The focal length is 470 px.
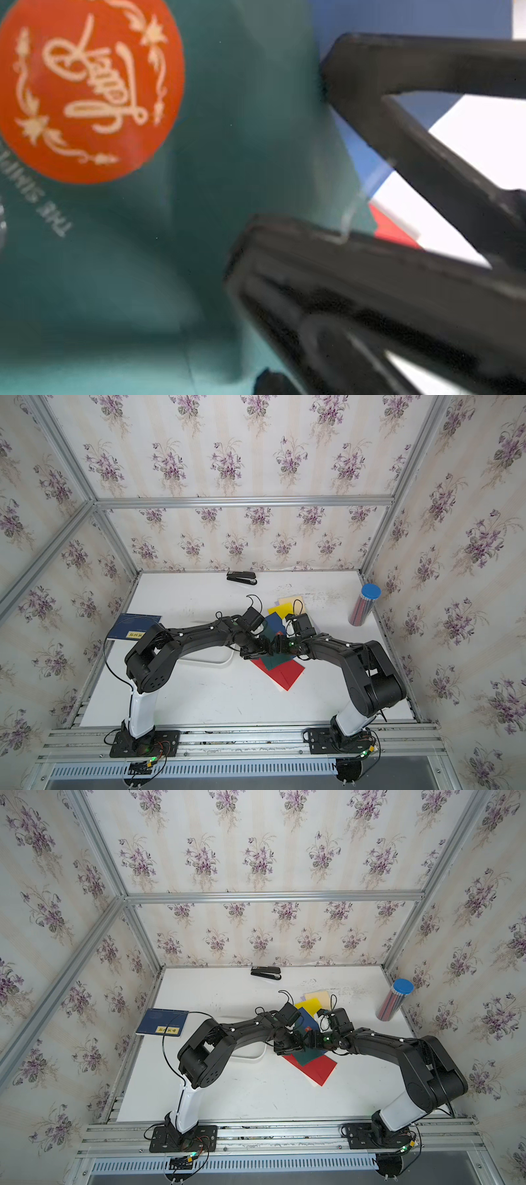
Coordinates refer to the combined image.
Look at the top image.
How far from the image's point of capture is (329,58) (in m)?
0.12

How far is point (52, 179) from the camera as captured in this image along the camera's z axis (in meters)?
0.08

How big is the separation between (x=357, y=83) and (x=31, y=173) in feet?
0.26

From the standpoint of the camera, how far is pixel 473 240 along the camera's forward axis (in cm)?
13.5

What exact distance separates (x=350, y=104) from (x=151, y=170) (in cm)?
5.5

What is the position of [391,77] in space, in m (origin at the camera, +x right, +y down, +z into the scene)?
(0.028, -0.026, 0.119)

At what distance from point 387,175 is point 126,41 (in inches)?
3.63

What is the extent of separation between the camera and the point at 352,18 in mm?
124

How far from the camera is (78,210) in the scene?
87 millimetres

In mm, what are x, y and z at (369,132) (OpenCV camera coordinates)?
(24, -16, 128)

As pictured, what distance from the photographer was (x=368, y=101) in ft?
0.41

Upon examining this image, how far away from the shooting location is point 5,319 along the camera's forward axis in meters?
0.09

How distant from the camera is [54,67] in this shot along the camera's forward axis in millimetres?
70

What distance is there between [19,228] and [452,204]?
3.95 inches

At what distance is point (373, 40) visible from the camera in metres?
0.12

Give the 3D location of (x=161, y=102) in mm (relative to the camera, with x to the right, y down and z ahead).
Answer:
(-19, -17, 89)
